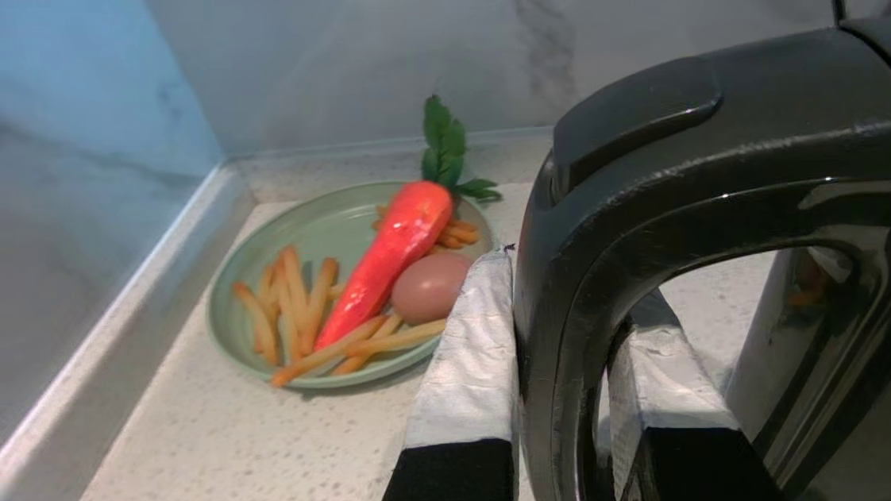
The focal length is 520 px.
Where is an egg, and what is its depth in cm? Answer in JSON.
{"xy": [428, 288], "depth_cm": 31.9}
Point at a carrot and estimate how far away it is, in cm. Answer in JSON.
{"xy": [389, 253], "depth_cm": 34.4}
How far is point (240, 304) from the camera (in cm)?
36.3
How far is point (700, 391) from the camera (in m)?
0.090
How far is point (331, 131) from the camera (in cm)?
43.8
